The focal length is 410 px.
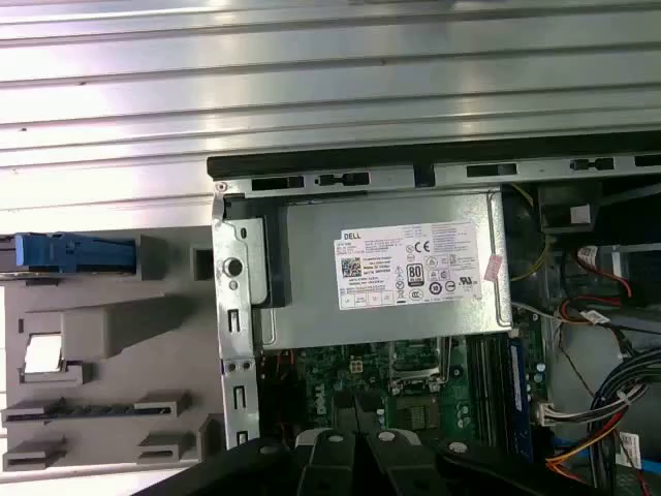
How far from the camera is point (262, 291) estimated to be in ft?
0.680

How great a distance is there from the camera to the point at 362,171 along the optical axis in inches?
8.35

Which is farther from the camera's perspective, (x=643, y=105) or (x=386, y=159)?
(x=643, y=105)

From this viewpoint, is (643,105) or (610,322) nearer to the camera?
(610,322)

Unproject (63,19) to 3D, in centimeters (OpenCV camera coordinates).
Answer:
(-25.1, -22.1, 38.4)

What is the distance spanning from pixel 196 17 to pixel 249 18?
5.0cm

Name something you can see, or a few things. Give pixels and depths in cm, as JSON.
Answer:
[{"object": "power supply", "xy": [392, 269], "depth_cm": 22.0}]

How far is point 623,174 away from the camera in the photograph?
0.217 meters

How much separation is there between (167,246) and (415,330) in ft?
0.813

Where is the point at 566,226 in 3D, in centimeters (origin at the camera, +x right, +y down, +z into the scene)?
(13.5, -1.5, 23.0)

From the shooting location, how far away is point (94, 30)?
1.261 feet

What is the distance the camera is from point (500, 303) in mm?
221

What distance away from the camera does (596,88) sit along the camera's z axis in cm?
39.4

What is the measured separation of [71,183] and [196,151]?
120 mm

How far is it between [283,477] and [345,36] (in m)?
0.390

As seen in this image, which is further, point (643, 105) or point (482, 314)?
point (643, 105)

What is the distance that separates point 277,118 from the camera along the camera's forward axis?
38.4 cm

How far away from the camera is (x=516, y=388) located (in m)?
0.339
